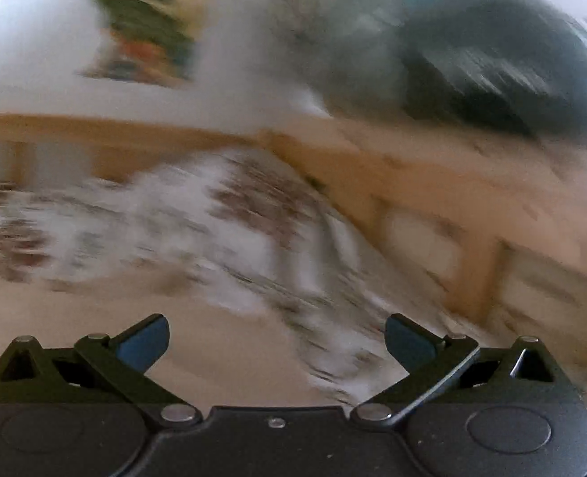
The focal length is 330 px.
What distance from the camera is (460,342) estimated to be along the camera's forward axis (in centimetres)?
8.4

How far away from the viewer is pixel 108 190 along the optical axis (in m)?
0.507

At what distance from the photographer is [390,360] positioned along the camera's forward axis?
210 millimetres

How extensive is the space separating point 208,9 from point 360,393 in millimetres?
778

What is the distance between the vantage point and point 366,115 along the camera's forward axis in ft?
1.517

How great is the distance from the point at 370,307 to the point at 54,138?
2.004 ft

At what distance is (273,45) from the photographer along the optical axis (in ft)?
2.306

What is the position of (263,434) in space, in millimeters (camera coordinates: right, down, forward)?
(-5, 34, 50)

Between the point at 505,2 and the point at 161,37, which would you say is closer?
the point at 505,2

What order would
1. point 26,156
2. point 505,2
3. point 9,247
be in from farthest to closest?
point 26,156 > point 9,247 > point 505,2

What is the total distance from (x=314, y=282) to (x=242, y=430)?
32.8cm

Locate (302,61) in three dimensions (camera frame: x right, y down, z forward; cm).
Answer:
(1.9, -31.4, 53.4)

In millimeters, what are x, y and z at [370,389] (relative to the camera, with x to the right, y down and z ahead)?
(47, 90, 182)

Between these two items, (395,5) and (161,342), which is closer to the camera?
(161,342)

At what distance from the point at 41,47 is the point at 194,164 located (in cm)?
45.6

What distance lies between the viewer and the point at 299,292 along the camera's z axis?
14.15 inches

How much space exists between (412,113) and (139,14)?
23.67 inches

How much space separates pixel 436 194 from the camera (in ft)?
1.194

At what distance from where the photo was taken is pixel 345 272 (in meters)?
0.376

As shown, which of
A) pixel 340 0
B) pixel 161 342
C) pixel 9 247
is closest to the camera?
pixel 161 342

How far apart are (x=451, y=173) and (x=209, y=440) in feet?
1.232

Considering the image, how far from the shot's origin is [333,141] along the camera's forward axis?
0.579 m

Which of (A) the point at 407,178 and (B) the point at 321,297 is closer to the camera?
(B) the point at 321,297
